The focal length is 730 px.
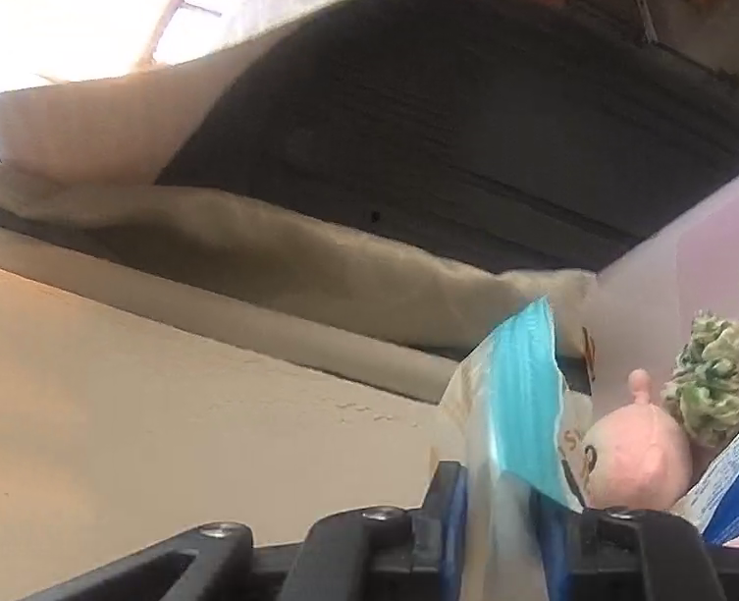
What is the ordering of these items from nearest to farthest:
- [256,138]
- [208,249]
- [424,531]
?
[424,531] → [208,249] → [256,138]

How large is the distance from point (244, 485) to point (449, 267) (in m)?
0.230

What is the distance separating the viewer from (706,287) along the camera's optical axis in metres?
0.480

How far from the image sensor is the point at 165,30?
144.4cm

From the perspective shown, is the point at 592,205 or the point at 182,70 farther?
the point at 592,205

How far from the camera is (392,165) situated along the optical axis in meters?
0.680

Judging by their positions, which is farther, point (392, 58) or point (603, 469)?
point (392, 58)

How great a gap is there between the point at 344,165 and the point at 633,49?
0.430 m

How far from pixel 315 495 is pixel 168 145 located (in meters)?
0.289

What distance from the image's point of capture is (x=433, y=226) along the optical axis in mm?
675

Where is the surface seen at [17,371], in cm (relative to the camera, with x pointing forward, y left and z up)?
(48.6, 25.7, -4.9)

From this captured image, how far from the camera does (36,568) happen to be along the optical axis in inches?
17.64

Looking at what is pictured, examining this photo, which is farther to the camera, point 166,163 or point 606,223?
point 606,223

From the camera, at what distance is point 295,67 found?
0.673 meters

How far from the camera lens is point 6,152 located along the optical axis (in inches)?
20.51

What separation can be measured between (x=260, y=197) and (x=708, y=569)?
0.572m

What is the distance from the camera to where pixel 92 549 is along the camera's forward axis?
461 mm

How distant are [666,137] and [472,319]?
0.412 metres

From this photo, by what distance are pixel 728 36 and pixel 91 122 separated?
3.766 feet

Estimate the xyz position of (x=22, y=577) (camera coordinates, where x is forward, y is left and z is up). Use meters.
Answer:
(0.443, 0.249, -0.186)

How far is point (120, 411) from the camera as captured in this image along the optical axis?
495 millimetres

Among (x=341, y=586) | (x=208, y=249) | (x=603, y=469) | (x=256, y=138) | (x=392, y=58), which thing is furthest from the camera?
(x=392, y=58)

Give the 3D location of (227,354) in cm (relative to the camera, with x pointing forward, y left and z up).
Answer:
(52.7, 10.4, -3.8)
